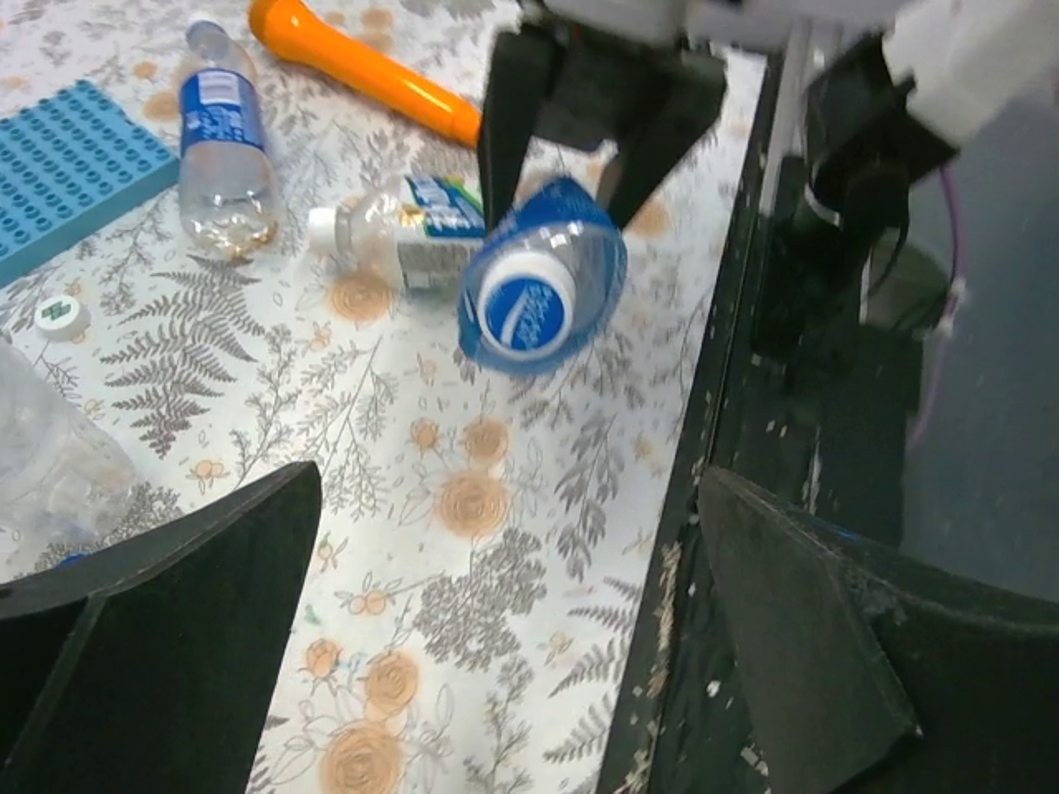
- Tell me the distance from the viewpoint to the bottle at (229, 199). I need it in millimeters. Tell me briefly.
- The bottle at (229, 199) is at a depth of 430 mm.
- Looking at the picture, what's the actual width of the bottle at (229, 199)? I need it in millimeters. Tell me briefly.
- Measured across, the bottle at (229, 199) comes to 53 mm.
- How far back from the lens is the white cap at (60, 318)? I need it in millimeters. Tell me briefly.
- The camera is separated from the white cap at (60, 318) by 421 mm.
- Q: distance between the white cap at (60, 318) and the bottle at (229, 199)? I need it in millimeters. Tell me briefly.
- The straight-line distance between the white cap at (60, 318) and the bottle at (229, 199) is 135 mm.
